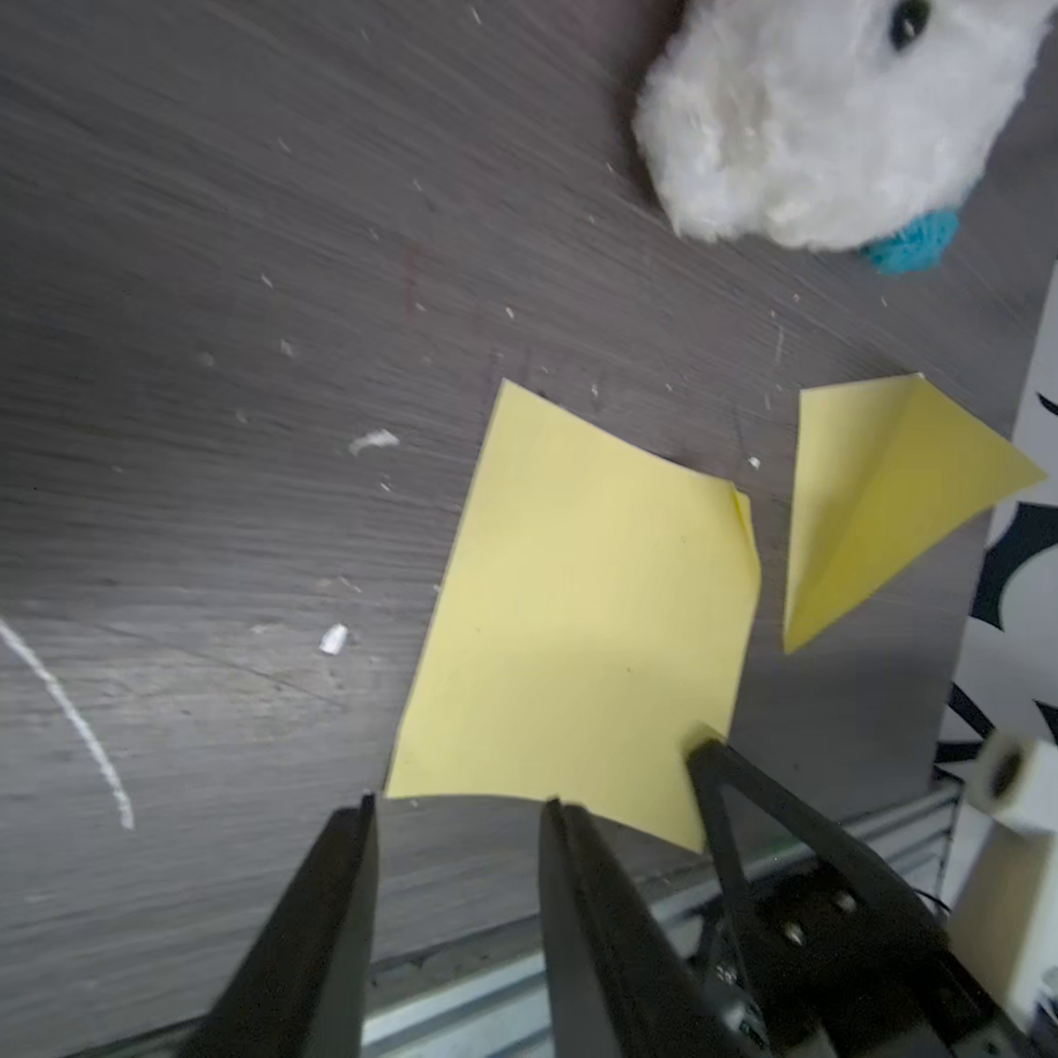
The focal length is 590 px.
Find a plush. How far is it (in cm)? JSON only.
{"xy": [817, 122], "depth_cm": 19.5}
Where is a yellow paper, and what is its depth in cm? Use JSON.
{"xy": [905, 465], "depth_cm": 37.1}
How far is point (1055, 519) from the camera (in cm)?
52.1
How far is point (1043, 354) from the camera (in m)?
0.53
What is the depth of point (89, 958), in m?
0.16
